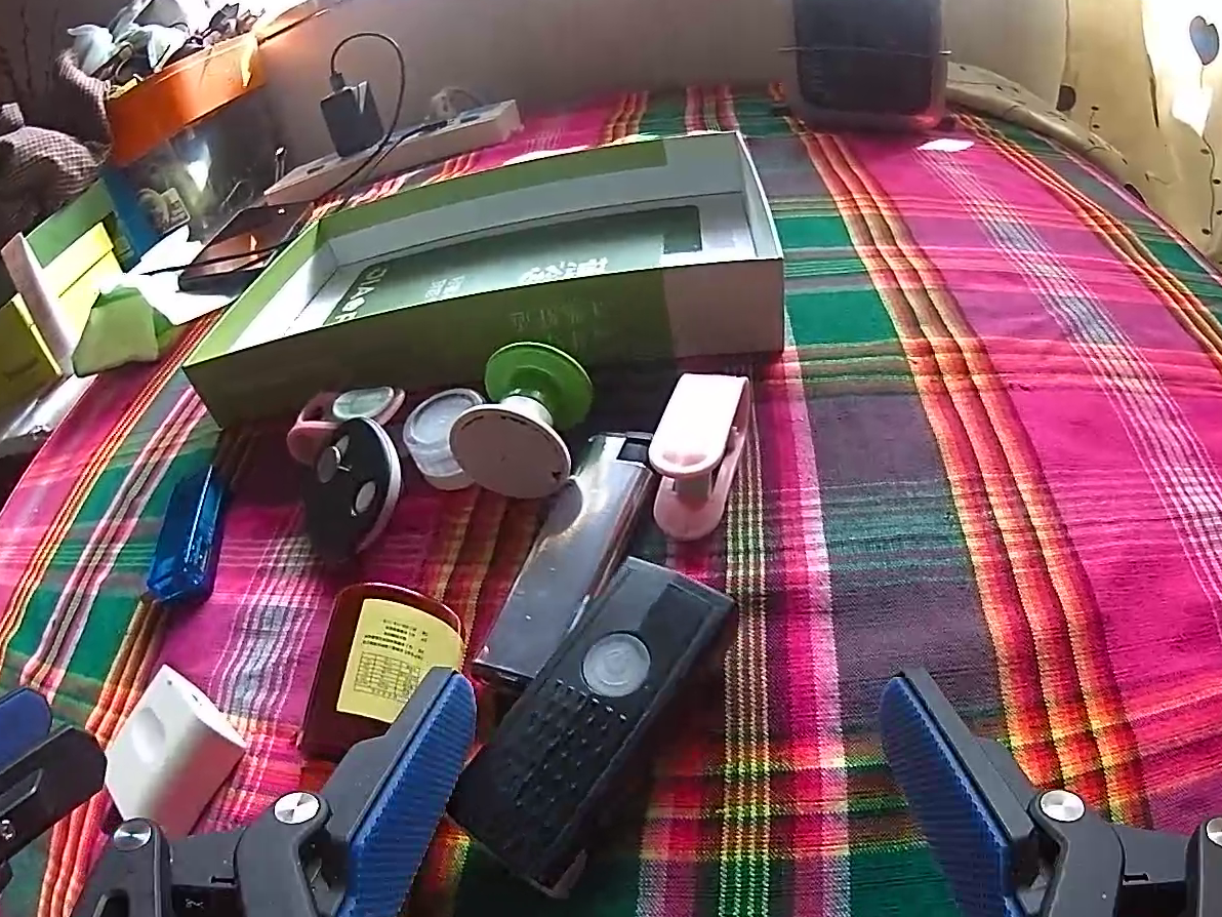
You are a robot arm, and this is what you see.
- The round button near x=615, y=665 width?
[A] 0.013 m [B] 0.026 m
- A
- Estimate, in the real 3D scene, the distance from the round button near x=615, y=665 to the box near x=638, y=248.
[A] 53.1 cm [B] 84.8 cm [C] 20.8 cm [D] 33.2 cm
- C
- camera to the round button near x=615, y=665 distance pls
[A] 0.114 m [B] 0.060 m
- A
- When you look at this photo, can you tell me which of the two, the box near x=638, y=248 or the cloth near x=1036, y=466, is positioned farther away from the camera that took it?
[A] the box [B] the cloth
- A
